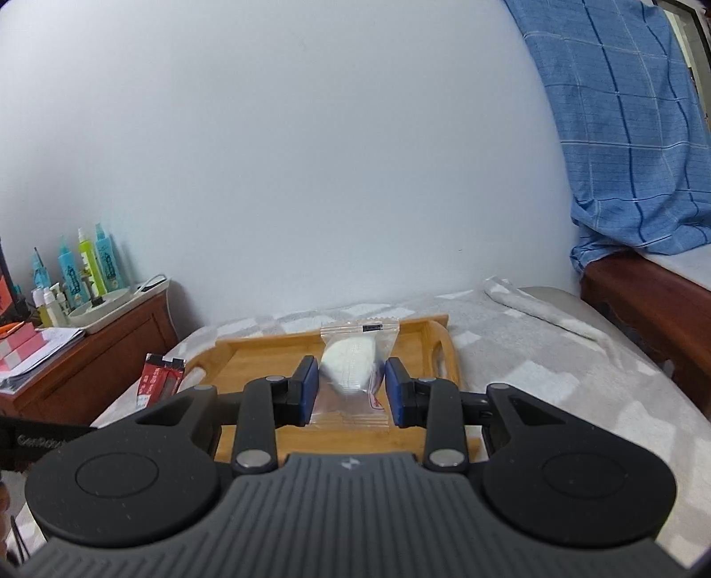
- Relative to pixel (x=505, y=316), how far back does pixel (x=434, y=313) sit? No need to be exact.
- Around 75 millimeters.
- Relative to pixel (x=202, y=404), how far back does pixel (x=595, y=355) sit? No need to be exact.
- Around 238 millimeters.
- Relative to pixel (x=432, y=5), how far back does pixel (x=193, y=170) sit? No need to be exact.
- Around 196 millimeters.
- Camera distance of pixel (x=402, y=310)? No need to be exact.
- Around 606 millimeters.
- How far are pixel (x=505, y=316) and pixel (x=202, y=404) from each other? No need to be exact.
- Around 488 millimeters.
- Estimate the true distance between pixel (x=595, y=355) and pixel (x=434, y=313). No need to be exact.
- Around 286 millimeters.
